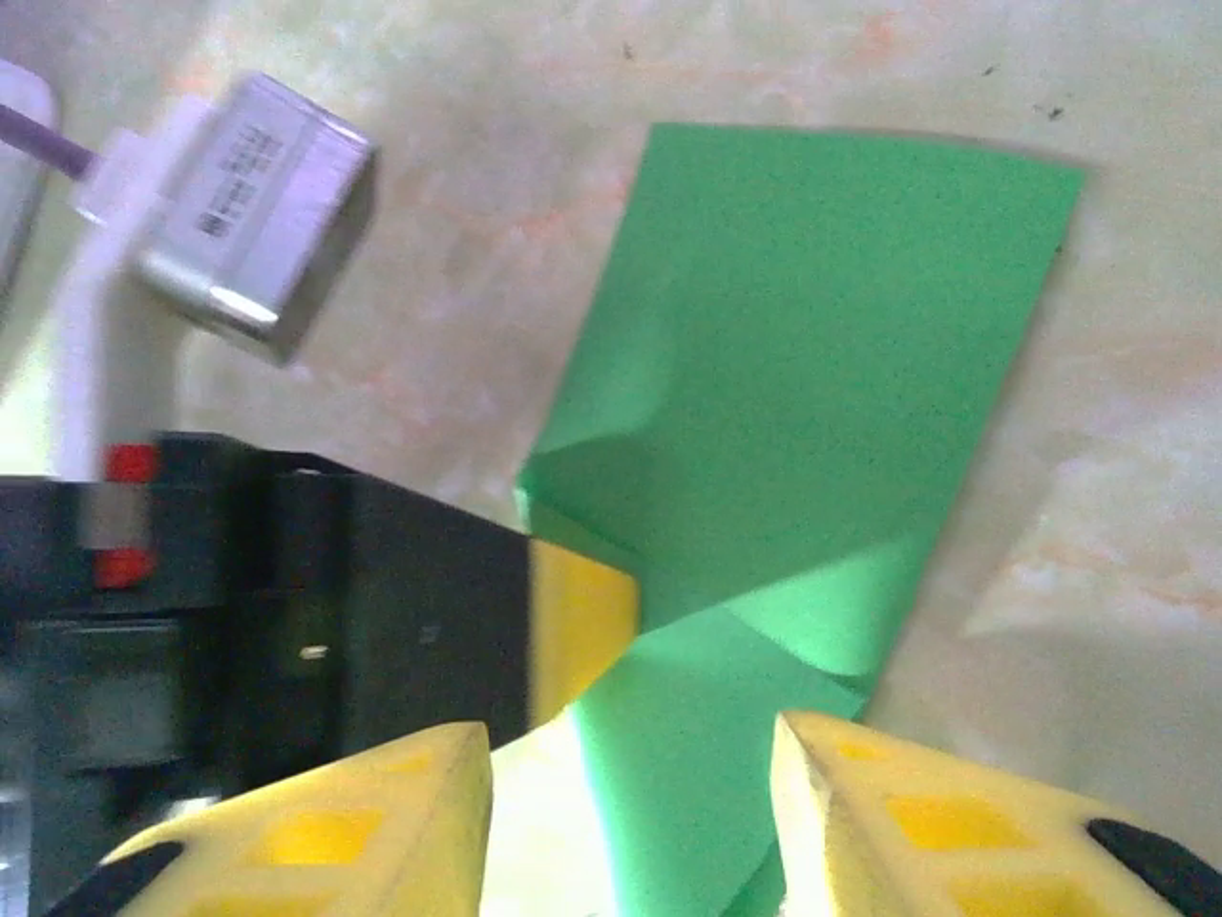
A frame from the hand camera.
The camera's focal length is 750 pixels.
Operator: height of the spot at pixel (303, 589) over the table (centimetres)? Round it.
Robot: 7 centimetres.
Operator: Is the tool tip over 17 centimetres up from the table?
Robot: No.
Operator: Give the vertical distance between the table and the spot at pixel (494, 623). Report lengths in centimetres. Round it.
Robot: 5 centimetres.
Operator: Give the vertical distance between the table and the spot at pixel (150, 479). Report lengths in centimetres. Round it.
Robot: 10 centimetres.
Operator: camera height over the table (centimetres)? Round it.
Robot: 15 centimetres.
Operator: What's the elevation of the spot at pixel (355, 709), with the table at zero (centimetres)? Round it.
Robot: 6 centimetres.
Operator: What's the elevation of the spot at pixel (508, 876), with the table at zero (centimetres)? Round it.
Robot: 0 centimetres.
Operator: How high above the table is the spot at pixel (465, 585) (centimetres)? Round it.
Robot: 5 centimetres.
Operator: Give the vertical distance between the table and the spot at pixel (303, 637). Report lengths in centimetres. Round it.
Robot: 7 centimetres.
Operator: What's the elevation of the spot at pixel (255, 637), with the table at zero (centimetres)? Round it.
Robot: 7 centimetres.
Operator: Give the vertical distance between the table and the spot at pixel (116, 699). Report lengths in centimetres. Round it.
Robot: 10 centimetres.
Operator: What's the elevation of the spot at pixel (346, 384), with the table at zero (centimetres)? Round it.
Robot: 0 centimetres.
